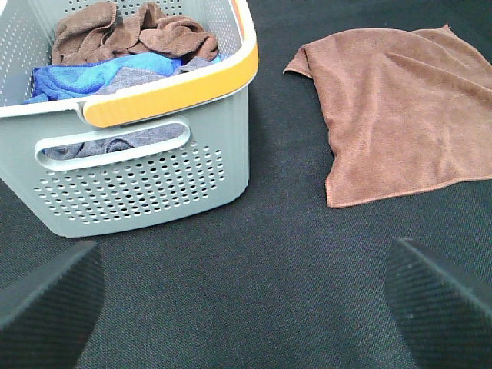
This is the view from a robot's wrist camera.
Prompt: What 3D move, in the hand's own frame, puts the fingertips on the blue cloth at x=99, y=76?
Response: left by 17.6 centimeters, up by 1.0 centimeters and forward by 38.7 centimeters

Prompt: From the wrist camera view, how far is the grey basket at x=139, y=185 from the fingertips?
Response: approx. 26.0 centimeters

